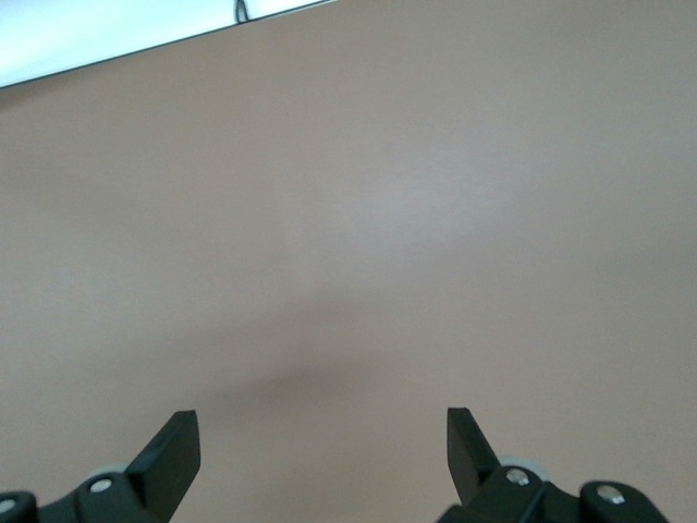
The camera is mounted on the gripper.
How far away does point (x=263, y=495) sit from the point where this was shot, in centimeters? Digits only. 58.1
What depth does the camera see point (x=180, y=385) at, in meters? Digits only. 0.580
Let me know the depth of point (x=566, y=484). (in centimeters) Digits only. 57.9
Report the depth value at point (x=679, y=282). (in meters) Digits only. 0.553
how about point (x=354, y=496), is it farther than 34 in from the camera No.
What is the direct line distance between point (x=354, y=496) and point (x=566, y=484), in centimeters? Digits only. 29.5
